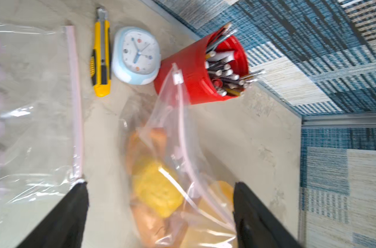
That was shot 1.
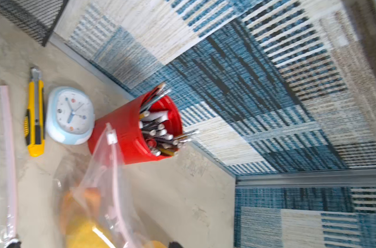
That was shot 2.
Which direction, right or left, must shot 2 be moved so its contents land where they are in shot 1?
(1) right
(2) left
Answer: 1
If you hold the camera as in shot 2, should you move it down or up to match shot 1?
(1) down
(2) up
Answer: 1
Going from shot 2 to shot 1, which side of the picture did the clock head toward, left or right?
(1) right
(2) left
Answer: 1
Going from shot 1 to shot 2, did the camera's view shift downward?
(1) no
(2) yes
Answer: 1
